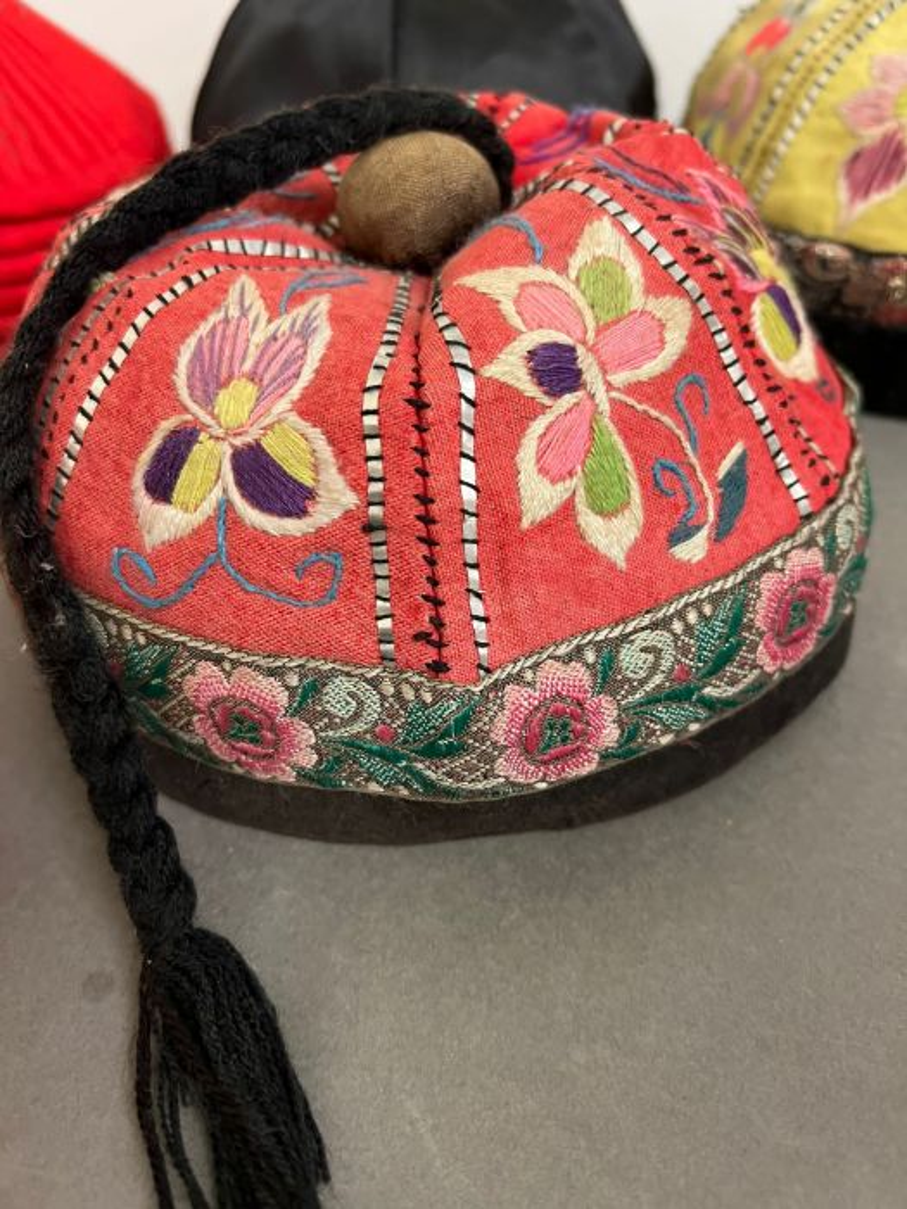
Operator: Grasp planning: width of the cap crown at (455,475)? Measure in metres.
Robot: 0.156
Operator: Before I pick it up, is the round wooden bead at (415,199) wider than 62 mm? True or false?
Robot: false
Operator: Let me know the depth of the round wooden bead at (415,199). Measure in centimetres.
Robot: 36.4
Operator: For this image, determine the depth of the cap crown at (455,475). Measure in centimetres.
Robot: 32.8
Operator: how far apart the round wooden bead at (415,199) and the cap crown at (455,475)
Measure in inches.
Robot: 2.8
